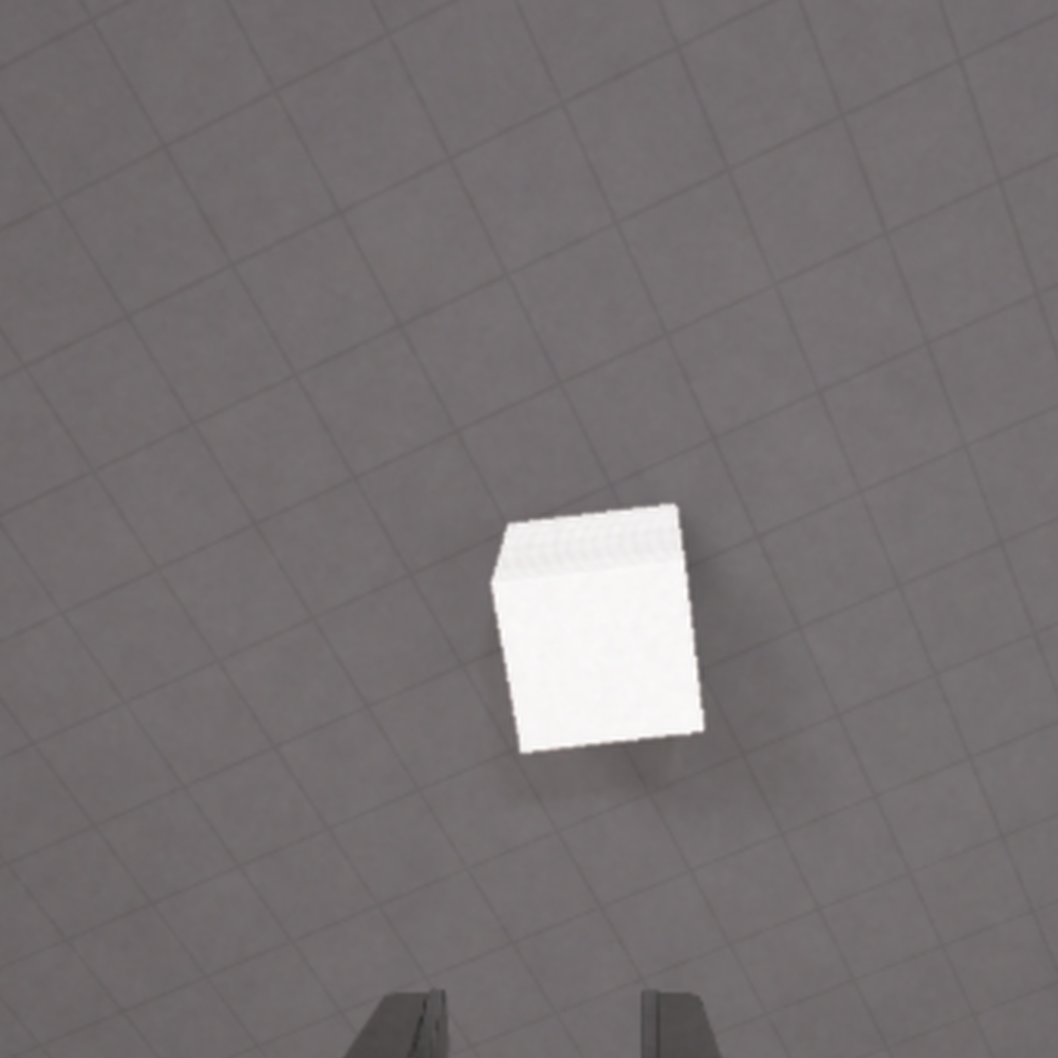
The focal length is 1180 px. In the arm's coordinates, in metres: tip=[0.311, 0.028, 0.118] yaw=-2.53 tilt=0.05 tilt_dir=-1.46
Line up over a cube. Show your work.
Cube: pixel (599, 630)
Spot straight below the gripper: (569, 734)
Gap right in the picture ~ 0.004 m
Gap up in the picture ~ 0.017 m
Picture right, in the arm's axes = (cos(yaw), sin(yaw)) = (cos(-2.53), sin(-2.53)) = (-0.819, -0.574)
Picture up, in the arm's axes = (-sin(yaw), cos(yaw)) = (0.574, -0.819)
Move = gap right * picture right + gap up * picture up = 0.004 * (-0.819, -0.574) + 0.017 * (0.574, -0.819) = (0.006, -0.016) m
Target = tip + move = (0.311, 0.028) + (0.006, -0.016) = (0.317, 0.012) m
Length of the move = sqrt(0.006**2 + (-0.016)**2) = 0.017 m
Lined up already (within 0.02 m)? 0.017 < 0.02, so yes
